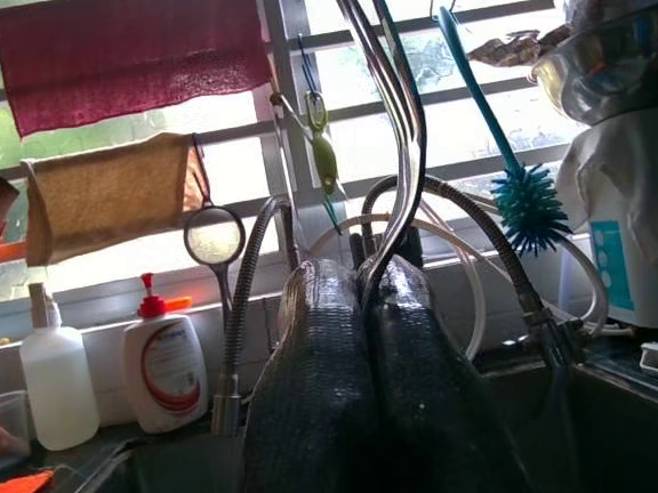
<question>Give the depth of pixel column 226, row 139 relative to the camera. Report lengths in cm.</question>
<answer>About 60.1 cm</answer>
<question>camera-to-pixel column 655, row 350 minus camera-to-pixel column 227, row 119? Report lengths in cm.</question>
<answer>About -20.4 cm</answer>
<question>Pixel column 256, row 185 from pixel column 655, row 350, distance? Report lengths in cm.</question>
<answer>About 50.8 cm</answer>
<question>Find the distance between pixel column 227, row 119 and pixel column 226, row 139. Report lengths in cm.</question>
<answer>About 5.0 cm</answer>
